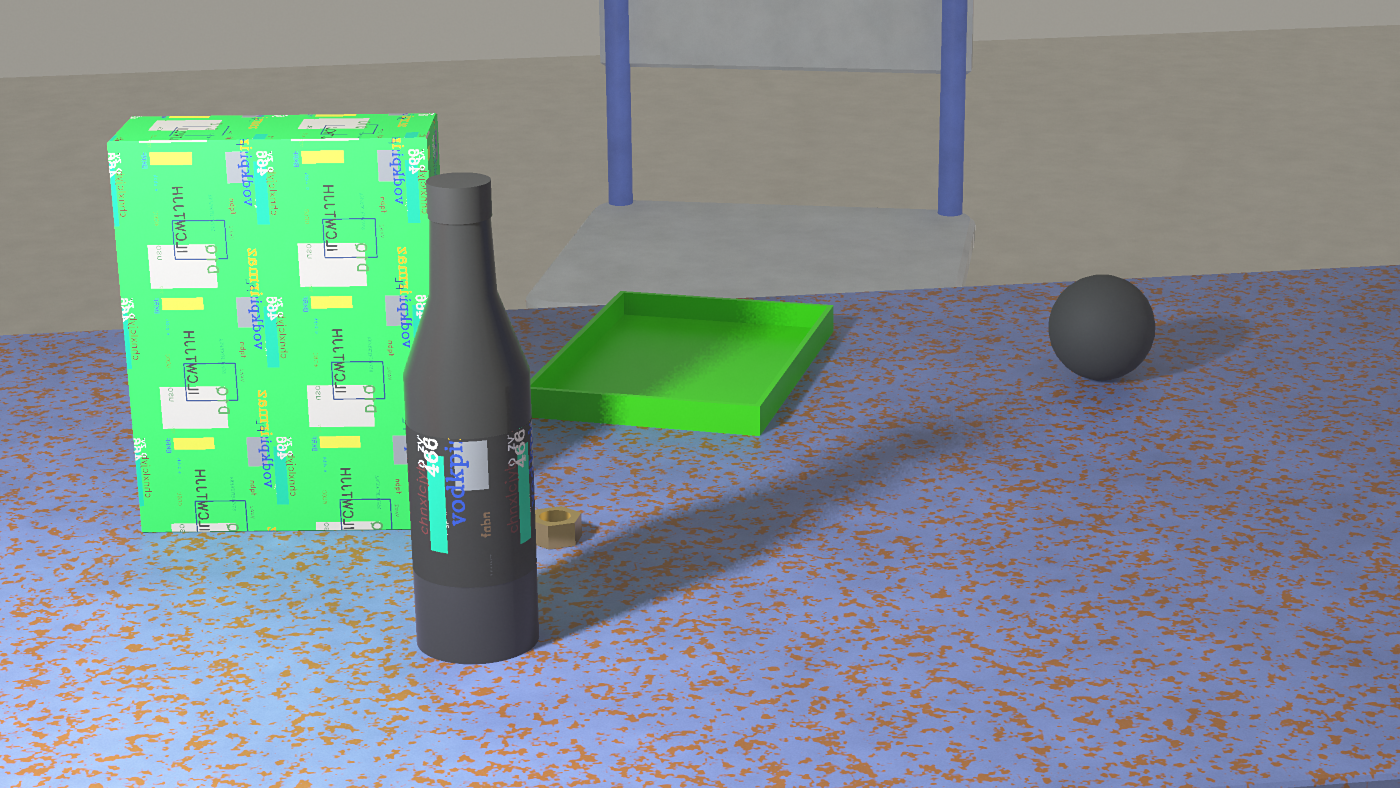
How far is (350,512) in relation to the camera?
1367 mm

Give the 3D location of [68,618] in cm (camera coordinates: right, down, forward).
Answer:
(-31.7, 11.3, 126.5)

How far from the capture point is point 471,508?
1182 millimetres

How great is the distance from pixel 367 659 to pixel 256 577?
12.4 centimetres

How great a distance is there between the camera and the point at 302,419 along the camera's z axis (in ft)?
4.427

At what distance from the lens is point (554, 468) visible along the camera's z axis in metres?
1.458

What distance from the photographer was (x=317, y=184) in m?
1.307

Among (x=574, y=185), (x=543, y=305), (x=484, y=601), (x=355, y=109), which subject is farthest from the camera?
(x=355, y=109)

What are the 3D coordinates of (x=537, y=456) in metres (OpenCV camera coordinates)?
(-0.095, 0.037, 1.477)

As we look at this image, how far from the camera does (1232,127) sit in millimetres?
5247

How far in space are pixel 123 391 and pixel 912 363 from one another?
0.504 metres

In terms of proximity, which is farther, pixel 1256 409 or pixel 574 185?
pixel 574 185

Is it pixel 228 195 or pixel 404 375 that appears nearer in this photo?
pixel 404 375

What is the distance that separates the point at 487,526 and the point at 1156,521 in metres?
0.394

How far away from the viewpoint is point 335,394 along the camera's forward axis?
4.412 feet

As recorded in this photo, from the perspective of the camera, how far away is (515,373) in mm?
1176

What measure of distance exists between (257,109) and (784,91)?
1.162 metres
